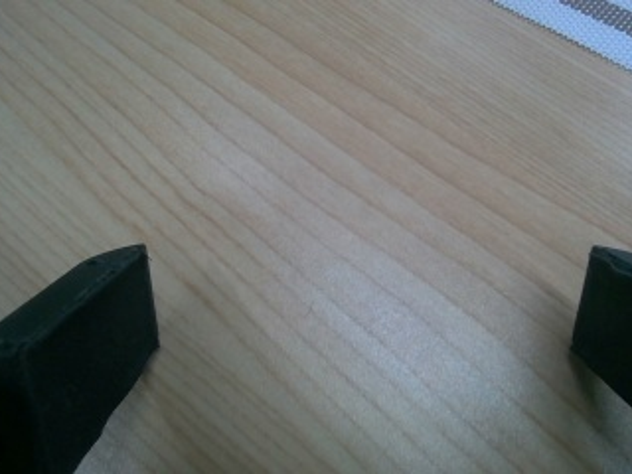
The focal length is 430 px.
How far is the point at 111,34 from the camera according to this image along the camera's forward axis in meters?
0.143

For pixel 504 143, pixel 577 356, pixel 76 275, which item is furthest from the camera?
pixel 504 143

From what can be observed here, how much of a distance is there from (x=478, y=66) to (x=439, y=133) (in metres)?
0.031

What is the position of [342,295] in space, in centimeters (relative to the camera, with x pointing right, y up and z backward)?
(0.6, -1.4, -10.2)

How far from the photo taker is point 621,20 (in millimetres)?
141

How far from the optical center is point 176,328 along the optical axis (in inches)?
3.94

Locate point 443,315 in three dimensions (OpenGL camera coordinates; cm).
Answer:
(3.0, -1.8, -10.0)

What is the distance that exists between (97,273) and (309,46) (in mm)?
101

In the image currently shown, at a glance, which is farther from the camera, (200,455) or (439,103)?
(439,103)

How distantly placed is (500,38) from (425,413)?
11.9cm

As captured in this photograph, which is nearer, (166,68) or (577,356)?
(577,356)

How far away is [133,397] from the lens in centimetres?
9.4

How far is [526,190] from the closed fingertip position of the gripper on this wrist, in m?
0.049

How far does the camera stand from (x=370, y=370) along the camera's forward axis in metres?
0.095

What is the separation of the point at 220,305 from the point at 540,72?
0.119 metres

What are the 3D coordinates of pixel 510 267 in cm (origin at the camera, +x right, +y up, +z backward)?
(4.8, -0.8, -10.4)

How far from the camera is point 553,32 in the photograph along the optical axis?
0.457 feet

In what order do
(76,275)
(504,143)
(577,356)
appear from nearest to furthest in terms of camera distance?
(76,275), (577,356), (504,143)

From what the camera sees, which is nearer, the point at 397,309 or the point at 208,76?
the point at 397,309

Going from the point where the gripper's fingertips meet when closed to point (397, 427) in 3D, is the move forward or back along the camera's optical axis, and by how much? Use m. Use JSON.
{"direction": "back", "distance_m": 0.023}

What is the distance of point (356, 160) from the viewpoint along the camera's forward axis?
0.119 metres

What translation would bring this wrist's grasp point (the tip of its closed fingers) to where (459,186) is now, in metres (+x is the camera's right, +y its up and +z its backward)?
(0.027, 0.020, -0.002)

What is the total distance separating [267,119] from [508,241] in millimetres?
75

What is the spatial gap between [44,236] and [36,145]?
1.21 inches

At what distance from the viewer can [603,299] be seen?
0.075 metres

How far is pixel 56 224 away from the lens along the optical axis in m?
0.113

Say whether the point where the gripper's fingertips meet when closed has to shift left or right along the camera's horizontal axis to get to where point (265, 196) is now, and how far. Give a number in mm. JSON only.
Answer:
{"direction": "left", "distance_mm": 25}
